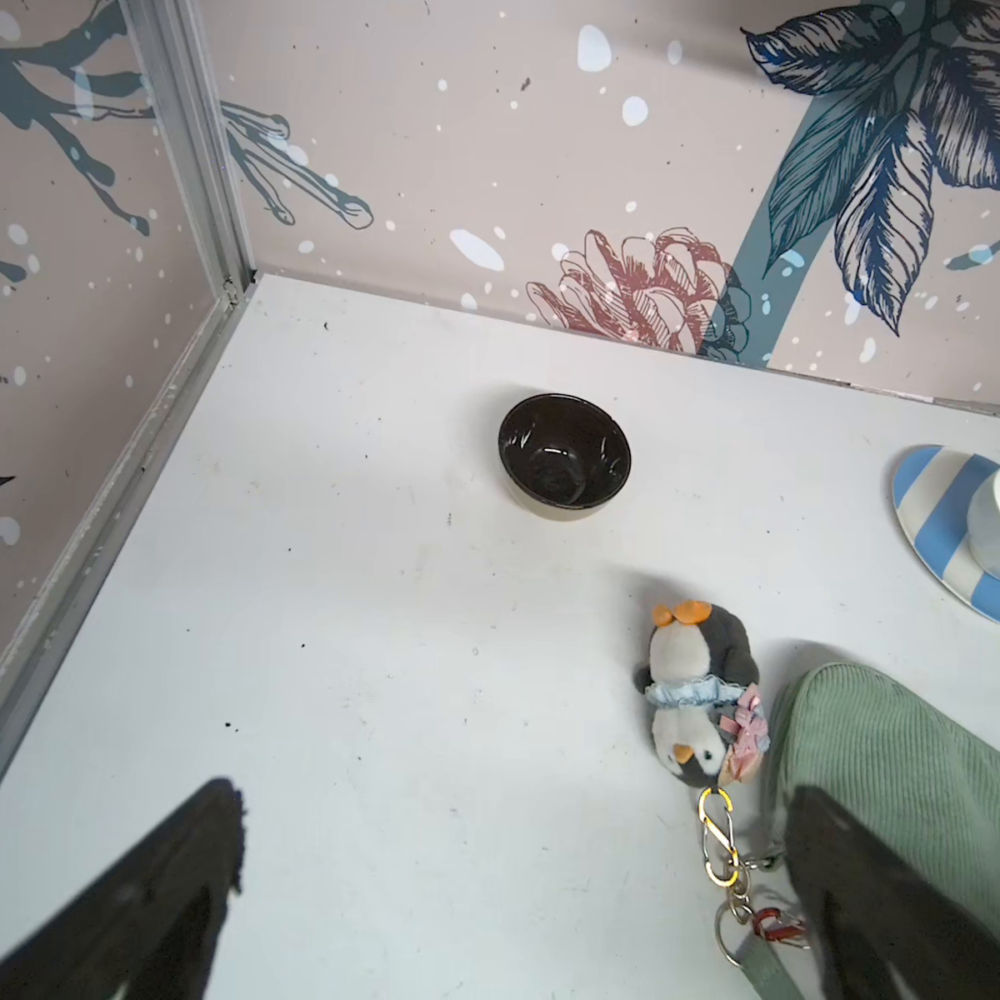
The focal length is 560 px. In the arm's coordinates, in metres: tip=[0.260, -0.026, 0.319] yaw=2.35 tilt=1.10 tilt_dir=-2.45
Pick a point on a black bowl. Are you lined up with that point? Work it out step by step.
Black bowl: pixel (559, 442)
Where the gripper would land if lowered straight down: (434, 889)
Gap right in the picture ≈ 0.084 m
Gap up in the picture ≈ 0.315 m
Picture right, in the arm's axes = (cos(yaw), sin(yaw)) = (cos(2.35), sin(2.35)) = (-0.703, 0.711)
Picture up, in the arm's axes = (-sin(yaw), cos(yaw)) = (-0.711, -0.703)
Move = gap right × picture right + gap up × picture up = 0.084 × (-0.703, 0.711) + 0.315 × (-0.711, -0.703) = (-0.283, -0.162) m
Goal = tip + move = (0.260, -0.026) + (-0.283, -0.162) = (-0.023, -0.188) m
Length of the move = √((-0.283)² + (-0.162)²) = 0.326 m
Lined up (within 0.02 m)? 0.326 ≥ 0.02, so no
